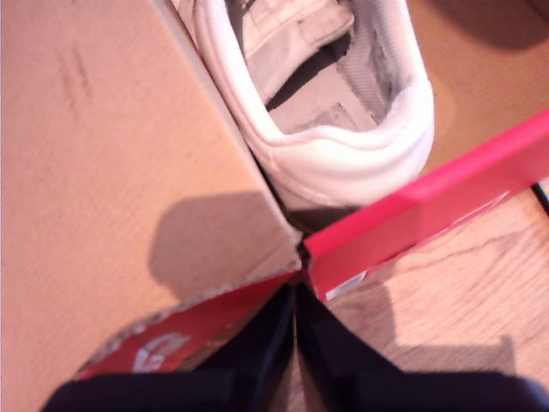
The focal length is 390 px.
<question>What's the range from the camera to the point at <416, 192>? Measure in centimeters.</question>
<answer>It's roughly 10 cm from the lens.</answer>
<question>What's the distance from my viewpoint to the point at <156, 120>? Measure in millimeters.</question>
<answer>Roughly 123 mm from the viewpoint.</answer>
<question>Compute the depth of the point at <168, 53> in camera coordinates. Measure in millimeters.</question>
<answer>122 mm, roughly.</answer>
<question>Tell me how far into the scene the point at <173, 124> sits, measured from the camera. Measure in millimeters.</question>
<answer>The camera is 119 mm from the point at <173, 124>.</answer>
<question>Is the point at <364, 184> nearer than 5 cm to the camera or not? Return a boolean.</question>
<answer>false</answer>
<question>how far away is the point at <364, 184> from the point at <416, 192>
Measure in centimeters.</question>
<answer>Approximately 3 cm.</answer>
